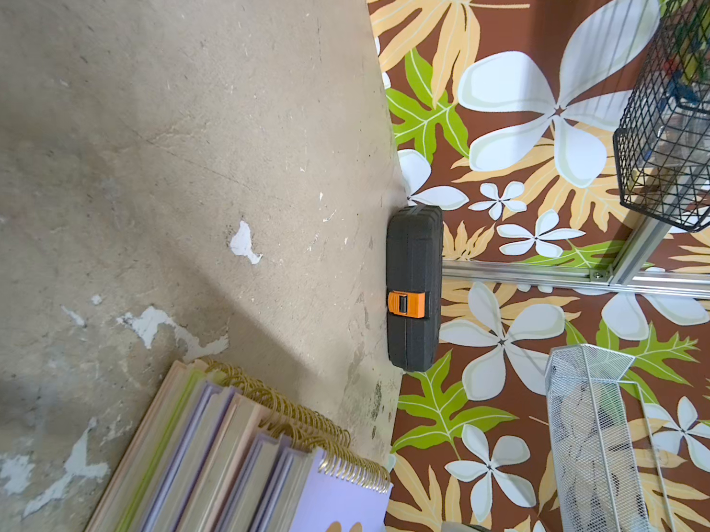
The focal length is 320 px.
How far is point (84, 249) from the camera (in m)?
0.123
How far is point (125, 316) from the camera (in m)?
0.139
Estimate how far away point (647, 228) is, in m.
0.516
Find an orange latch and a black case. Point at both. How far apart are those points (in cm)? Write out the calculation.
Orange latch: pixel (405, 304), depth ≈ 48.8 cm
Black case: pixel (414, 226), depth ≈ 46.8 cm
Difference across the image ≈ 10.8 cm
Depth difference = 48.8 - 46.8 = 2.0 cm
Total distance = sqrt(difference across the image^2 + depth difference^2) = sqrt(10.8^2 + 2.0^2) = 11.0 cm
